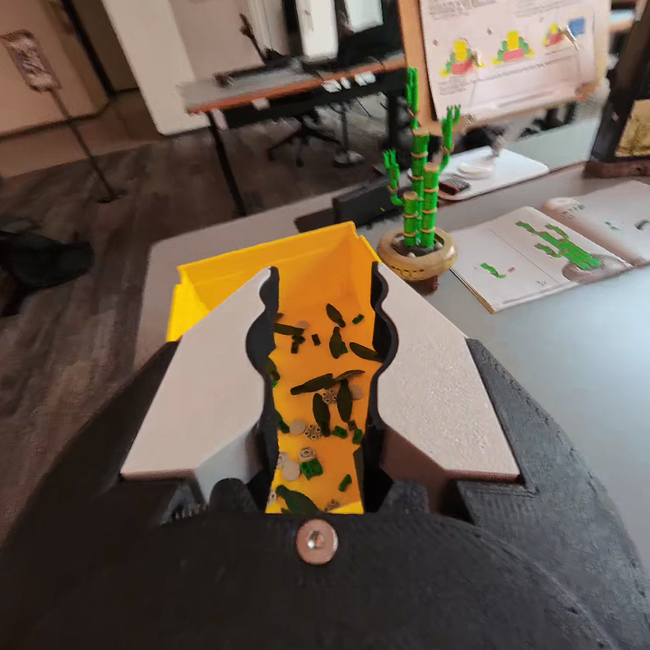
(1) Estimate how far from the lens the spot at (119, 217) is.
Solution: 2.54 metres.
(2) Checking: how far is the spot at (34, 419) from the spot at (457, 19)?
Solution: It's about 1.71 metres.
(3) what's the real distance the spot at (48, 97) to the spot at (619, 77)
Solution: It comes to 6.68 metres.
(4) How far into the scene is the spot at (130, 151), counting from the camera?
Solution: I'd say 3.81 metres.
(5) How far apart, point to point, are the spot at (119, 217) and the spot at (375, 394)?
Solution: roughly 3.02 metres
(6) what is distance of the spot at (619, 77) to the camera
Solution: I'd say 0.51 metres.
